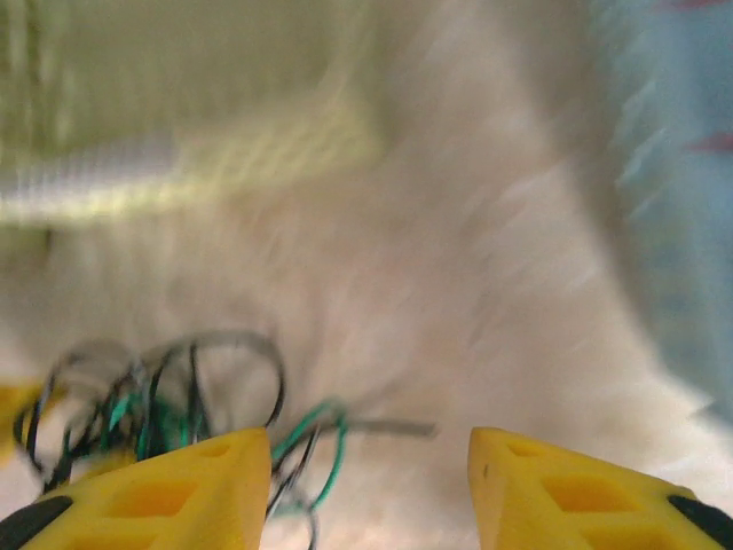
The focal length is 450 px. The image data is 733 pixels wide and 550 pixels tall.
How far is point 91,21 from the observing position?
26.8 cm

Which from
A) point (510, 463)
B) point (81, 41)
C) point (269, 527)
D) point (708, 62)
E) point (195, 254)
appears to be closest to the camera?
point (510, 463)

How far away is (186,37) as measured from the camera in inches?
9.74

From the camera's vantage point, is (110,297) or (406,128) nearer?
(406,128)

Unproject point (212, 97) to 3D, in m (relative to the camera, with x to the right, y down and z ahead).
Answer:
(-0.083, -0.098, 0.240)

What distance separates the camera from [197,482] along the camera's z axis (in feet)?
0.226

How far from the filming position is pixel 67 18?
0.272 meters

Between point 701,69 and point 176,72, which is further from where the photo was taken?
point 176,72

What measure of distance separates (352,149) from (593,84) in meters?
0.105

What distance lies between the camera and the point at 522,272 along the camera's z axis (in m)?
0.191

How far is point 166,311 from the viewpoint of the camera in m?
0.244

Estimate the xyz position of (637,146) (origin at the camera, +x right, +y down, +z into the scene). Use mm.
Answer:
(108, -53, 177)

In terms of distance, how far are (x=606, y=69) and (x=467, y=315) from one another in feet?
0.385

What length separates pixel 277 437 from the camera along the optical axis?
0.720 feet

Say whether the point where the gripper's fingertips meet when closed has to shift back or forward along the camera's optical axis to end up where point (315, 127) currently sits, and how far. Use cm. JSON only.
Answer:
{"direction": "forward", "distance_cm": 5.4}

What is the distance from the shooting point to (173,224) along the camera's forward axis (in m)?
0.246

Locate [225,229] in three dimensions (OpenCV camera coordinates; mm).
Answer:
(-74, -26, 236)

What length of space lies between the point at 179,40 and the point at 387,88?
5.00 inches

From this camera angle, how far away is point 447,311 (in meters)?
0.199

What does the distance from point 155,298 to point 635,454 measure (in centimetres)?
24.0

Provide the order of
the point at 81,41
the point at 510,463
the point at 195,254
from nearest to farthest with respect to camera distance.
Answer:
the point at 510,463
the point at 195,254
the point at 81,41

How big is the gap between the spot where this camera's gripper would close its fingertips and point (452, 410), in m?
0.111

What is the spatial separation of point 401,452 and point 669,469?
0.105m

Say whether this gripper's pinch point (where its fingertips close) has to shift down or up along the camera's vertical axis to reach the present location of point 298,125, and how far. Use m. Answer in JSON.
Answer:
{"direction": "up", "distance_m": 0.082}

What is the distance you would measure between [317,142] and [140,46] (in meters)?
0.157

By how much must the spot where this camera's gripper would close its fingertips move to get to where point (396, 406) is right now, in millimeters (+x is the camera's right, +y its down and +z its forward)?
(13, 22, 110)

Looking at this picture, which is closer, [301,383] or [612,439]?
[612,439]
